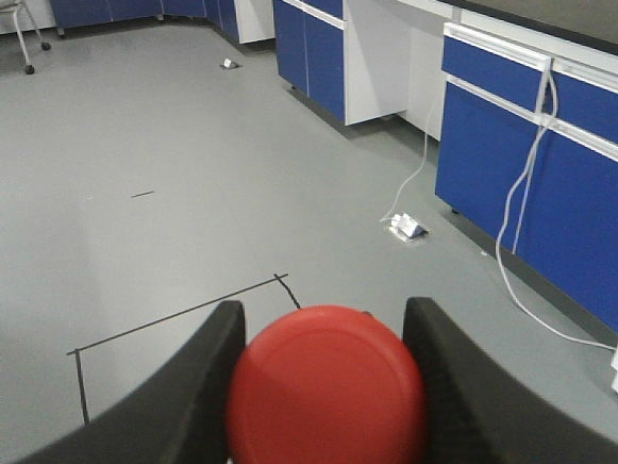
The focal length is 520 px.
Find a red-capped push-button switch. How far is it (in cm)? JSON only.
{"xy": [327, 394], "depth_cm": 9.7}
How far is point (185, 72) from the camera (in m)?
3.21
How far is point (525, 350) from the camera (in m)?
1.37
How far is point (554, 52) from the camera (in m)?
1.23
